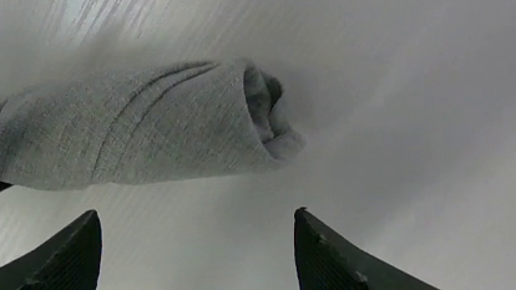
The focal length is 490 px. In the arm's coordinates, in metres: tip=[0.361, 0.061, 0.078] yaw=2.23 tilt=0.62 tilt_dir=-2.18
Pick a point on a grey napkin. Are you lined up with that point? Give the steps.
Grey napkin: pixel (188, 120)
Where the gripper would land, going straight down: (217, 175)
Error right in the picture ≈ -0.011 m
Error up in the picture ≈ 0.022 m
Picture right, in the arm's axes = (cos(yaw), sin(yaw)) = (cos(2.23), sin(2.23)) = (-0.612, 0.790)
Picture up, in the arm's axes = (-sin(yaw), cos(yaw)) = (-0.790, -0.612)
Move = error right · picture right + error up · picture up = -0.011 · (-0.612, 0.790) + 0.022 · (-0.790, -0.612) = (-0.011, -0.022) m
Goal = tip + move = (0.361, 0.061) + (-0.011, -0.022) = (0.350, 0.039) m
Length of the move = √((-0.011)² + (-0.022)²) = 0.025 m
Lined up (within 0.02 m)? 0.025 ≥ 0.02, so no
